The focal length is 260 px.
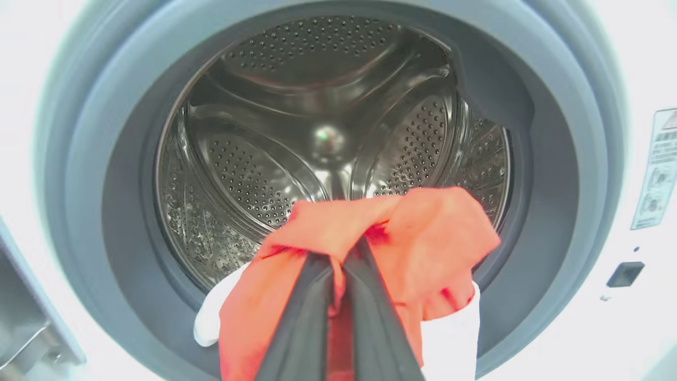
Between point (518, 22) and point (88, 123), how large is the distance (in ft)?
0.554

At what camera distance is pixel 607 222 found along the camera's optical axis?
0.133 metres

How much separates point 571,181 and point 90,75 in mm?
212

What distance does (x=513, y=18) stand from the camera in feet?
0.283

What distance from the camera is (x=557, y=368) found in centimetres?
19.3

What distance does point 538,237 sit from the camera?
154 mm

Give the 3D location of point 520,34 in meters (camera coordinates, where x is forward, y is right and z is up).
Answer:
(0.089, 0.066, 0.053)

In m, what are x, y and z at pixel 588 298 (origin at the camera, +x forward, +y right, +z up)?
(0.161, 0.167, -0.075)

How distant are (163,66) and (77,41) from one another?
1.25 inches

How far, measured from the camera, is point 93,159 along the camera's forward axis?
0.364 ft

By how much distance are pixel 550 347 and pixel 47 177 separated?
12.57 inches

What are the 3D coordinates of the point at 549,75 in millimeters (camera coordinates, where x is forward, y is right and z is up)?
(94, 81, 41)

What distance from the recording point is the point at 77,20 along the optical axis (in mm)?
86

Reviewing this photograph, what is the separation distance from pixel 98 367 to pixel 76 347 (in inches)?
0.88

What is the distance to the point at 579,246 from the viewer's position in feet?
0.447

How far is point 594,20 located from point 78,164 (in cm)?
21.5

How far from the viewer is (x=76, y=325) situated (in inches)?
5.97

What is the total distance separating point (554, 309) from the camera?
15.9 centimetres

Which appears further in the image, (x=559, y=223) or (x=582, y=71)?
(x=559, y=223)

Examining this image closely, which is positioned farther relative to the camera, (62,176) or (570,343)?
(570,343)

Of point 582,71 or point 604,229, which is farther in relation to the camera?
point 604,229
